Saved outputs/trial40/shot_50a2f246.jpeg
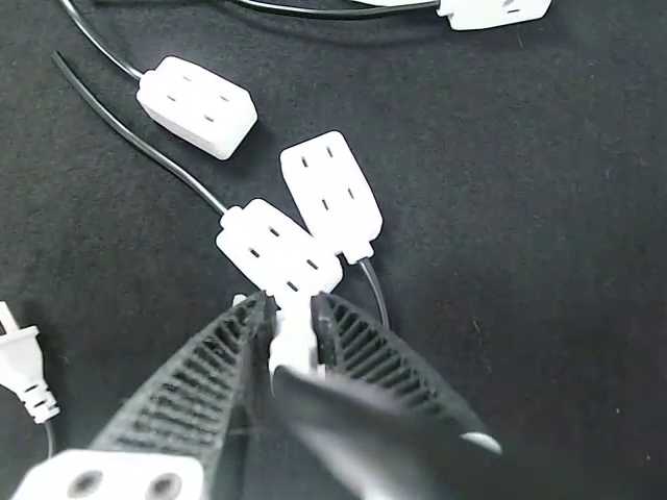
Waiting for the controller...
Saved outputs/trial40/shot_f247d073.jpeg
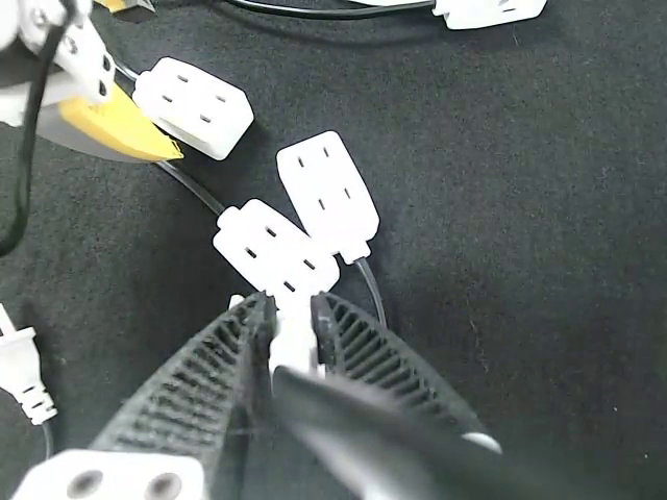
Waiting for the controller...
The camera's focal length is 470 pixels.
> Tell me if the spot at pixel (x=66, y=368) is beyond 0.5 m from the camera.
no
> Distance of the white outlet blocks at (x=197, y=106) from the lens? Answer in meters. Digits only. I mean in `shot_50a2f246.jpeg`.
0.207
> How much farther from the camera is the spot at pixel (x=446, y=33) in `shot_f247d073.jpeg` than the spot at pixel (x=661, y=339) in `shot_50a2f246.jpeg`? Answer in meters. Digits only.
0.044
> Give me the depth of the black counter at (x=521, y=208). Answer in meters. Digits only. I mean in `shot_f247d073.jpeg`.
0.210
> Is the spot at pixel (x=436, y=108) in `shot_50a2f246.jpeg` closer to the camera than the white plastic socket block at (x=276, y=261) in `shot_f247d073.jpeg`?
no
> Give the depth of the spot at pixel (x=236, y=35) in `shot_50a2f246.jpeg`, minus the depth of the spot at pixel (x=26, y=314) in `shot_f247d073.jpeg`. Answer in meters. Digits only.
0.035
